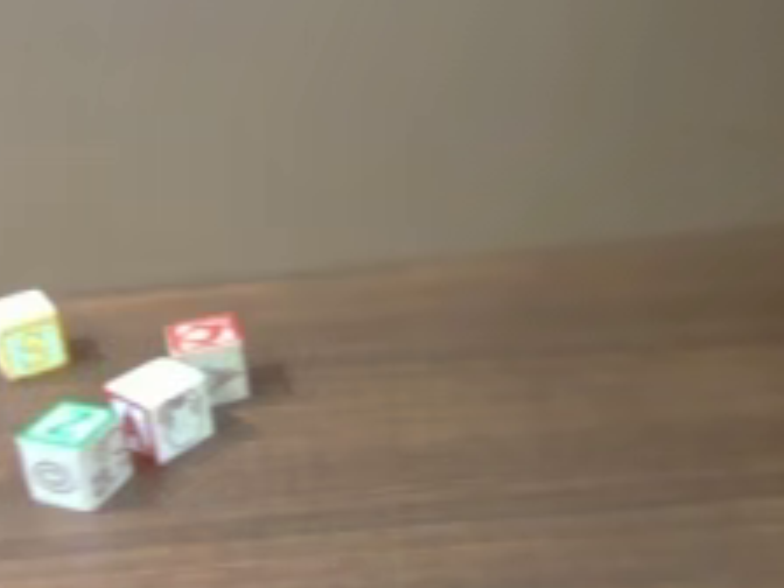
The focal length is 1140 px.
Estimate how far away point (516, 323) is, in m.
0.558
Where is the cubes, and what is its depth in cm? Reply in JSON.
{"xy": [71, 456], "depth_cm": 43.0}
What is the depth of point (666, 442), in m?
0.457
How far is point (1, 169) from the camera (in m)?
0.592
